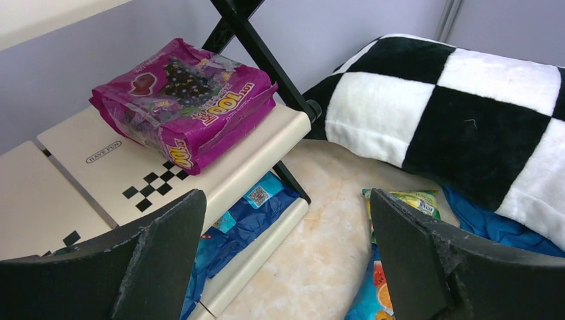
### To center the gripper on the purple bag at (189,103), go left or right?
Left

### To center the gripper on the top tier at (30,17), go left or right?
Left

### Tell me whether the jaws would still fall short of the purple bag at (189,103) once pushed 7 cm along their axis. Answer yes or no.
Yes

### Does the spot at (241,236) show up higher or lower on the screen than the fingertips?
Lower

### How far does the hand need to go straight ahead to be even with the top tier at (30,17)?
About 3.3 cm

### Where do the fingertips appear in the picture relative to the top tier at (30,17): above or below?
Below

